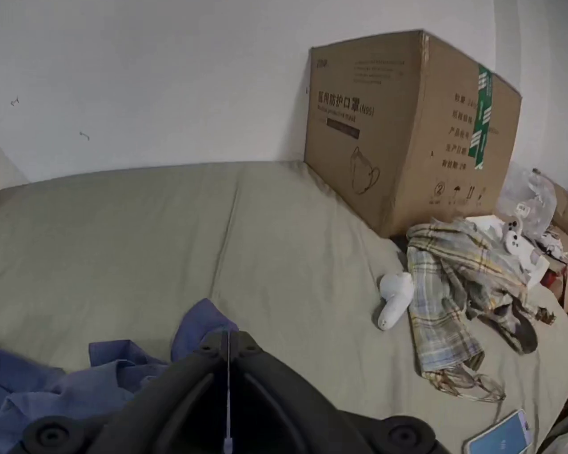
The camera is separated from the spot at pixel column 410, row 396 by 0.272 m.
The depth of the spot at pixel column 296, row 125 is 1.017 m.
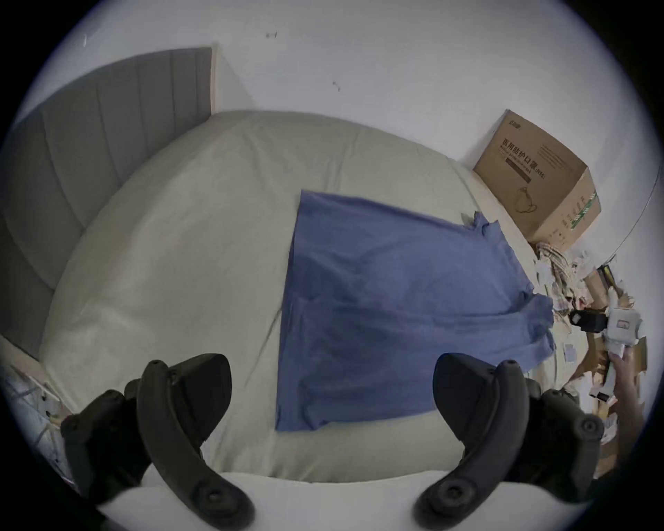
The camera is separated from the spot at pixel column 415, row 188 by 0.482 m.
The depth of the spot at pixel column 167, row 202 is 0.281 m.
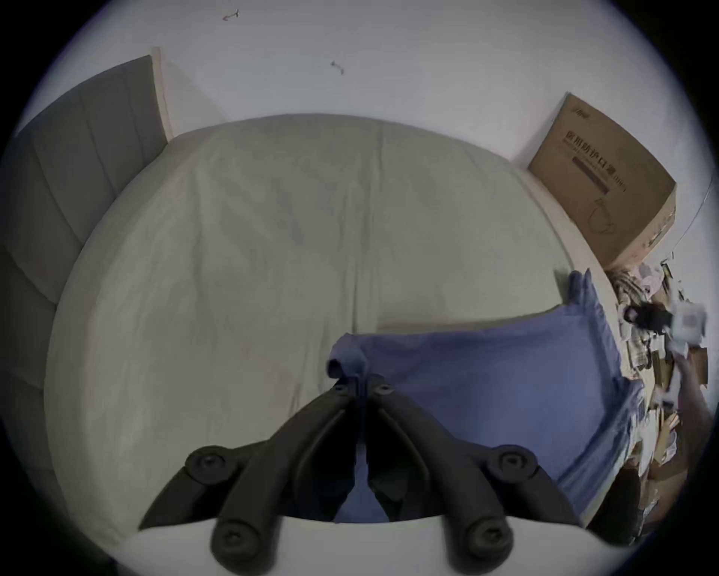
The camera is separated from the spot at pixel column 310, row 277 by 0.207 m.
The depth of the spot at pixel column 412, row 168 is 0.368 m.
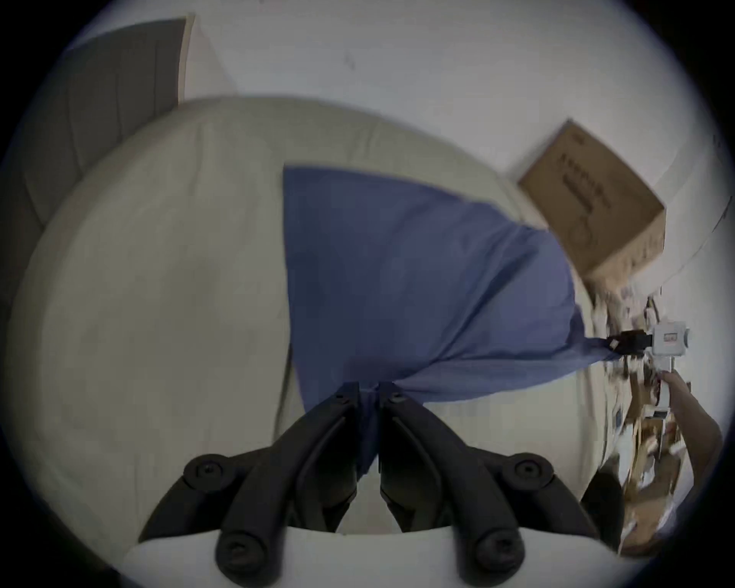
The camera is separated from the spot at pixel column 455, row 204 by 0.278 m.
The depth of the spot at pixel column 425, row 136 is 0.498 m.
